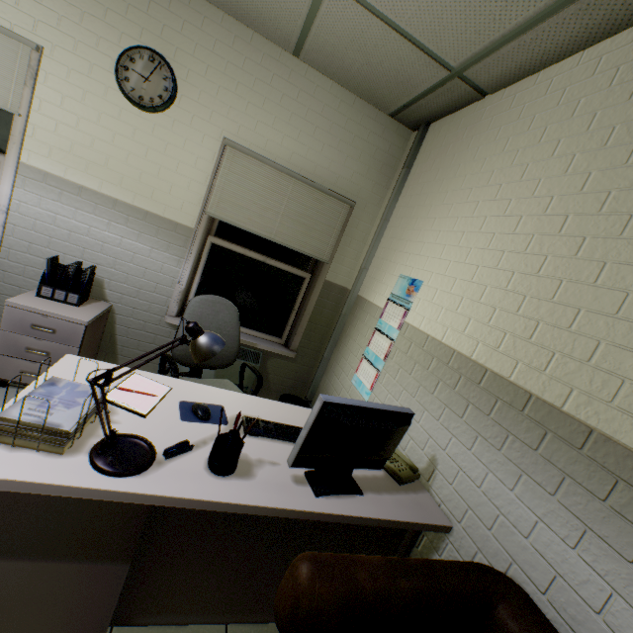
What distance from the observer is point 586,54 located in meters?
1.63

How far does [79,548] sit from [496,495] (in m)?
1.61

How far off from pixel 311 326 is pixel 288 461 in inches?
87.8

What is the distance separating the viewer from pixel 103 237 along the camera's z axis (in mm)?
2762

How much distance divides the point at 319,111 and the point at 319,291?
66.5 inches

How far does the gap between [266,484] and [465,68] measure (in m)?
2.75

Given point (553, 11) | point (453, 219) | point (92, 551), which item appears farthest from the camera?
point (453, 219)

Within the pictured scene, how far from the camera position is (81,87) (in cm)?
245

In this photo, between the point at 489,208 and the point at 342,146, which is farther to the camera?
the point at 342,146

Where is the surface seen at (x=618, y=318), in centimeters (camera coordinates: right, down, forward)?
(111, 1, 116)

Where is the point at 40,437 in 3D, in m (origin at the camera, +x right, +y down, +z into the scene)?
(-0.89, 0.39, 1.02)

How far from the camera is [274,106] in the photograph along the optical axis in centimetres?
282

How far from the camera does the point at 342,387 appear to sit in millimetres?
2887

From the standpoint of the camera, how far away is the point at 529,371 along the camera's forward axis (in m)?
1.40

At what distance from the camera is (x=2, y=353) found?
7.58ft

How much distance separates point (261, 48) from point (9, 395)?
3393 millimetres

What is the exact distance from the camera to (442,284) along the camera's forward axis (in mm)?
2088

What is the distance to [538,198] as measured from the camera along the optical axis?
1625mm

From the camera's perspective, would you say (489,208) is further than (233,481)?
Yes

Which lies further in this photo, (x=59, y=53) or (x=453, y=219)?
(x=59, y=53)

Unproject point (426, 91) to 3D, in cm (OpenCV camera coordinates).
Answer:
(87, -178, 250)

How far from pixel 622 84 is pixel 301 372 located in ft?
10.4

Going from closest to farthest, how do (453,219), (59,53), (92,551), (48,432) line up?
(48,432) < (92,551) < (453,219) < (59,53)
